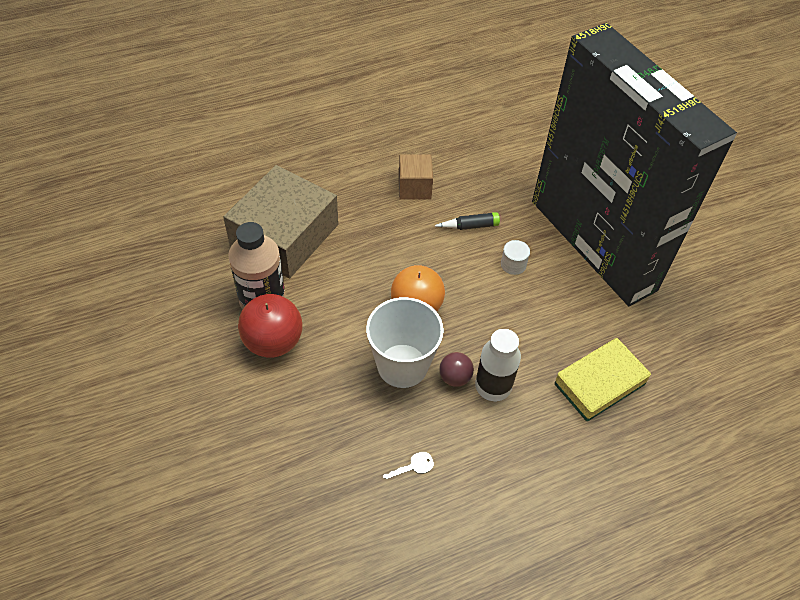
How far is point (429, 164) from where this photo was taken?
3.551 ft

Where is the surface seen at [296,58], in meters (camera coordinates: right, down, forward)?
(-0.164, -0.382, 1.269)

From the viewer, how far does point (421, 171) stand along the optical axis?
42.30 inches

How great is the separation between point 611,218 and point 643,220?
57mm

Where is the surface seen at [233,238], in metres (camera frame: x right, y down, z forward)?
(-0.213, -0.079, 1.026)

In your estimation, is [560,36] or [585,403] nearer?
[585,403]

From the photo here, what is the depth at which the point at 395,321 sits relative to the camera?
36.71 inches

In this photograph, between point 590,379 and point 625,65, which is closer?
point 625,65

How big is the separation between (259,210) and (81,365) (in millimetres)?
280

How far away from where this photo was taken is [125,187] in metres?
1.102

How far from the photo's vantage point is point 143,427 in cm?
89.6

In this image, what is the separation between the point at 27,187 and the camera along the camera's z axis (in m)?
1.096

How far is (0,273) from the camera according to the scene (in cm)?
101.2

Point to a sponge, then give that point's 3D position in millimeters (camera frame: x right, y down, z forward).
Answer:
[602,379], at (232, 91, 919)

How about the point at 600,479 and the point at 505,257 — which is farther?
the point at 505,257

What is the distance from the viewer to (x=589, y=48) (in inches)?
34.36

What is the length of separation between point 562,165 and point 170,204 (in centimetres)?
52.2

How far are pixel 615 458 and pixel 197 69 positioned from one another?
84.8 cm
